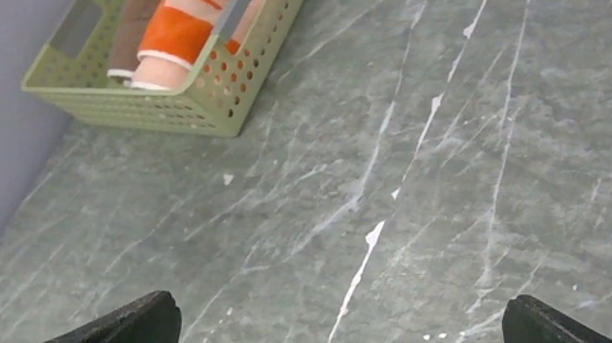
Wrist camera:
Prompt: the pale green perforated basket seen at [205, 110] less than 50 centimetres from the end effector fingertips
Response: yes

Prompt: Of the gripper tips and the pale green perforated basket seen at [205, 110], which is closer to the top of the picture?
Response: the pale green perforated basket seen at [205, 110]

